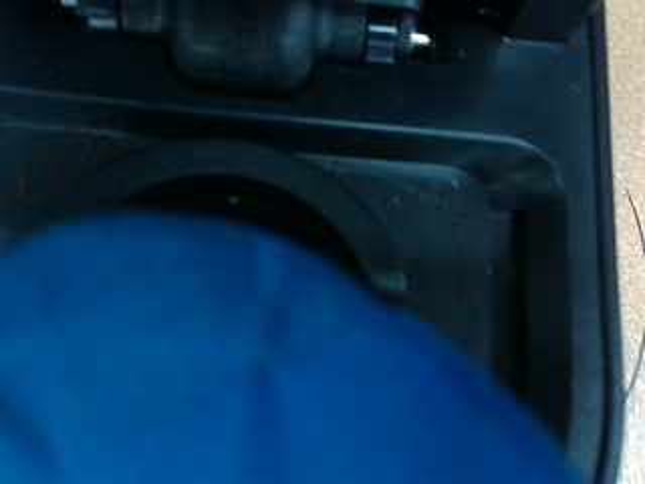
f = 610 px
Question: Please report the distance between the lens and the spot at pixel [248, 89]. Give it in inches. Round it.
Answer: 4 inches

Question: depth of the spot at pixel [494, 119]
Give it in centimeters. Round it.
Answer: 10 centimeters

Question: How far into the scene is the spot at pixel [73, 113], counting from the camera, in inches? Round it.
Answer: 4 inches

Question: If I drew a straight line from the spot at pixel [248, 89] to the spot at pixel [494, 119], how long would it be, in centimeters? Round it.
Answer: 4 centimeters

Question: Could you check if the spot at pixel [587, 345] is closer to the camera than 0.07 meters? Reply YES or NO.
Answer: NO

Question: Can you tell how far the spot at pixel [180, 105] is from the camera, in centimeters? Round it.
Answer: 9 centimeters

